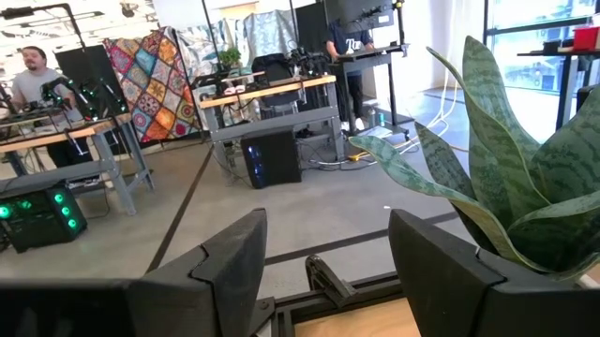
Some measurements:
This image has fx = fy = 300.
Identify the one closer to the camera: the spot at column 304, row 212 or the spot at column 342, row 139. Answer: the spot at column 304, row 212
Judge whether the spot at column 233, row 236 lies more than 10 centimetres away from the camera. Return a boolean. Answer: false
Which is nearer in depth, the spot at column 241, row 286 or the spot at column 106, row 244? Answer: the spot at column 241, row 286
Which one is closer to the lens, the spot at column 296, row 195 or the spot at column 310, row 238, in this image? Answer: the spot at column 310, row 238
